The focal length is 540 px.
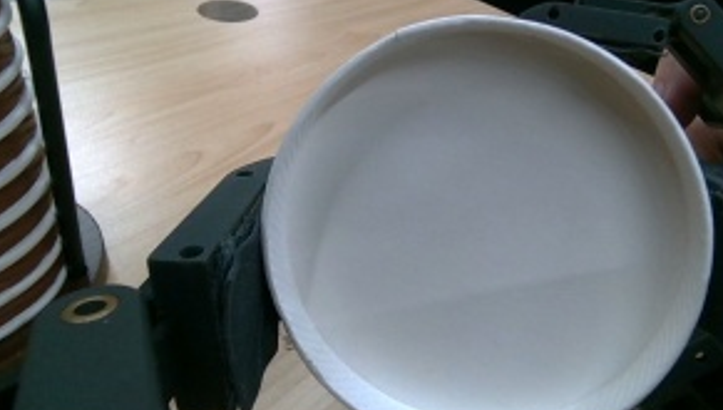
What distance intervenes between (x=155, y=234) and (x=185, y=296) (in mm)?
202

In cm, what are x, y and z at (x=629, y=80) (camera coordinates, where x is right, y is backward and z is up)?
(4.1, -7.8, 1.9)

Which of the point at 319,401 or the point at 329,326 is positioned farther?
the point at 319,401

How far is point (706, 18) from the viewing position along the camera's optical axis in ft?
0.407

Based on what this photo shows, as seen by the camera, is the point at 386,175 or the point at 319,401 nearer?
the point at 386,175

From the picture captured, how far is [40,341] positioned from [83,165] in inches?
10.11

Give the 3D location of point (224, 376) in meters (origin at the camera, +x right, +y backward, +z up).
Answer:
(-0.019, -0.078, -0.024)

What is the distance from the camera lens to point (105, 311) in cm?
7.1

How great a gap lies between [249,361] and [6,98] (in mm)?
139

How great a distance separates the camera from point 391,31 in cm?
48.0

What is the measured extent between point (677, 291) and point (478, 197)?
0.110 ft

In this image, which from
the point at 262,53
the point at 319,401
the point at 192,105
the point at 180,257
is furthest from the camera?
the point at 262,53

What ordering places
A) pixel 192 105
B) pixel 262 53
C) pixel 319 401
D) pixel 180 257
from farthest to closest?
pixel 262 53, pixel 192 105, pixel 319 401, pixel 180 257

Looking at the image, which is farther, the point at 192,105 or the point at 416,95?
the point at 192,105

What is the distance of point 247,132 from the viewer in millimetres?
334

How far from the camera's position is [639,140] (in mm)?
80

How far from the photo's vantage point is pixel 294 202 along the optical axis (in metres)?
0.086

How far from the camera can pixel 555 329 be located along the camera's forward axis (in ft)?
0.271

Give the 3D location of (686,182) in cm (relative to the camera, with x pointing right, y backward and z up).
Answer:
(4.9, -7.6, 0.3)

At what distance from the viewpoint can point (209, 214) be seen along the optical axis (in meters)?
0.085

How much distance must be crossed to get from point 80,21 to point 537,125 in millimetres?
436

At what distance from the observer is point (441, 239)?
86mm

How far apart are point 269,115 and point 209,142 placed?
46 mm
